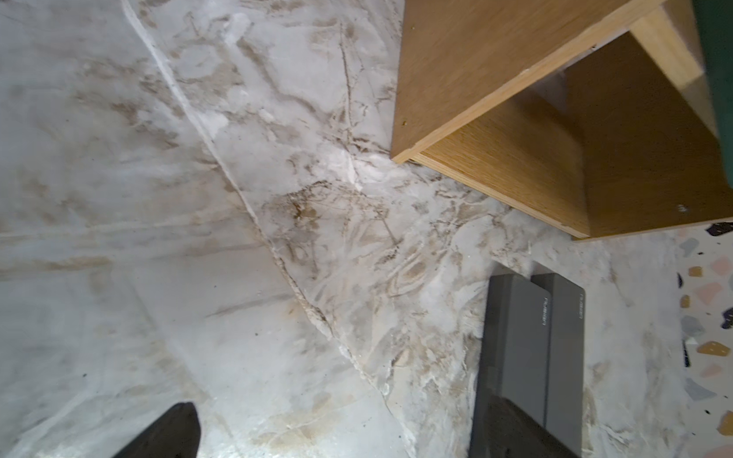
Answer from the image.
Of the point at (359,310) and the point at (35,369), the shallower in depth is the point at (35,369).
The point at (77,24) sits sixteen centimetres from the camera.
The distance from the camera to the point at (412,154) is twenty-six centimetres.
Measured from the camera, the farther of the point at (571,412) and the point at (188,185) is the point at (571,412).
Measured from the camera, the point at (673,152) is thirty-seven centimetres away.
